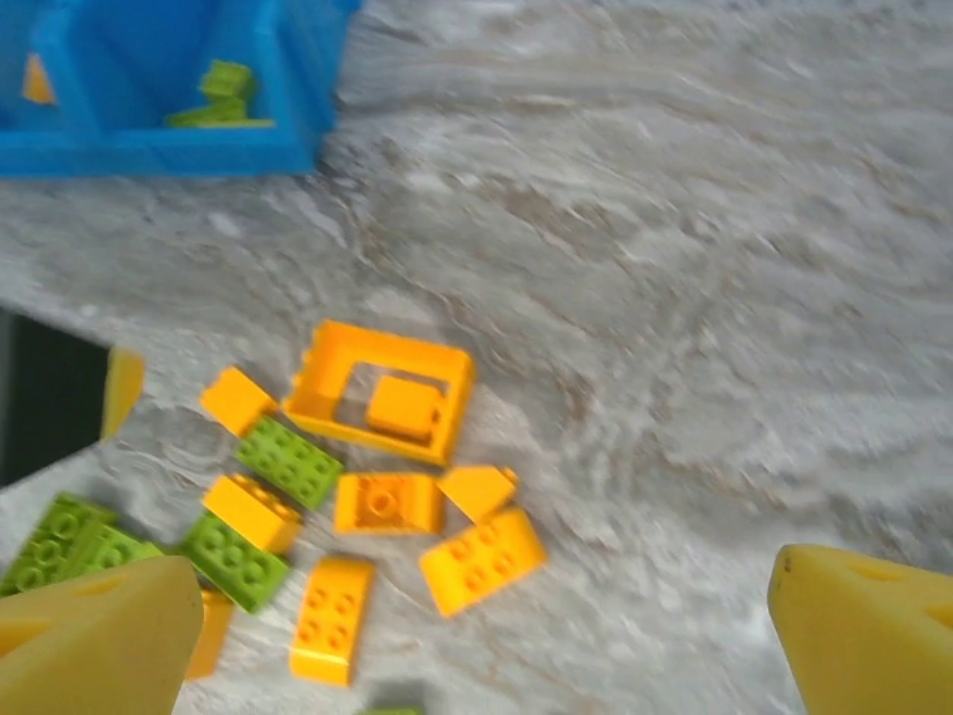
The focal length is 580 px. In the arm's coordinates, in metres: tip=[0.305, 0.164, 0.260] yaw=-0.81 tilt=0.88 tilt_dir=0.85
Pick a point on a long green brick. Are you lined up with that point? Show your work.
Long green brick: pixel (61, 536)
Where the gripper would land if lowered vertically: (537, 611)
Error right in the picture ≈ -0.273 m
Error up in the picture ≈ 0.044 m
Picture right, in the arm's axes = (cos(yaw), sin(yaw)) = (cos(-0.81), sin(-0.81)) = (0.689, -0.724)
Picture up, in the arm's axes = (-sin(yaw), cos(yaw)) = (0.724, 0.689)
Move = error right * picture right + error up * picture up = -0.273 * (0.689, -0.724) + 0.044 * (0.724, 0.689) = (-0.156, 0.228) m
Target = tip + move = (0.305, 0.164) + (-0.156, 0.228) = (0.149, 0.392) m
Distance to move = sqrt((-0.156)^2 + 0.228^2) = 0.276 m
Lined up (within 0.02 m)? 0.276 >= 0.02, so no
